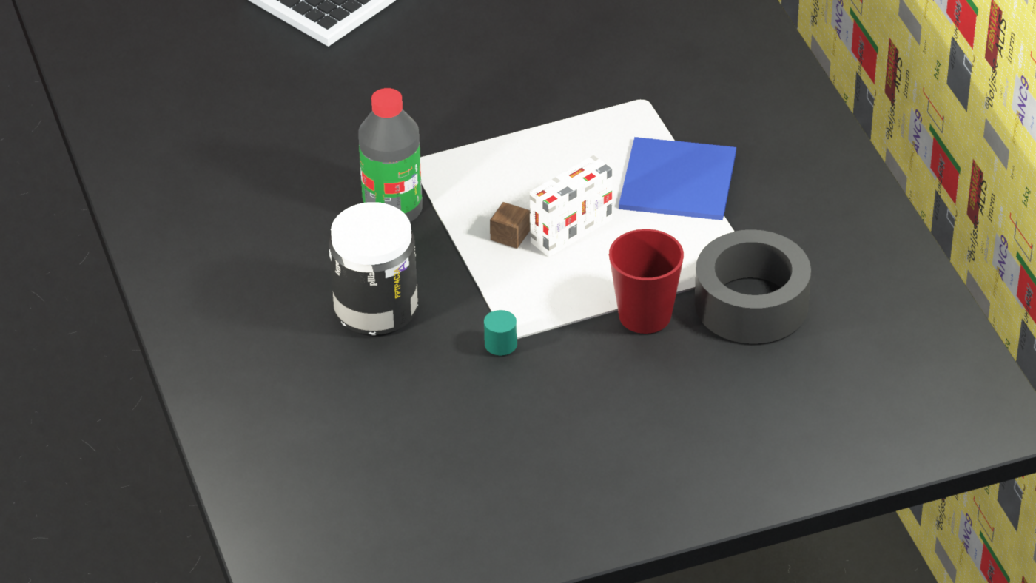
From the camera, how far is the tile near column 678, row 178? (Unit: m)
3.21 m

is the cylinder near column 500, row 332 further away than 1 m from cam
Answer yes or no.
Yes

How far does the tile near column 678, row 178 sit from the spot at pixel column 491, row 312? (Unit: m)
0.29 m

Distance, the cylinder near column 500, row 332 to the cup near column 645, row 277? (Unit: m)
0.16 m

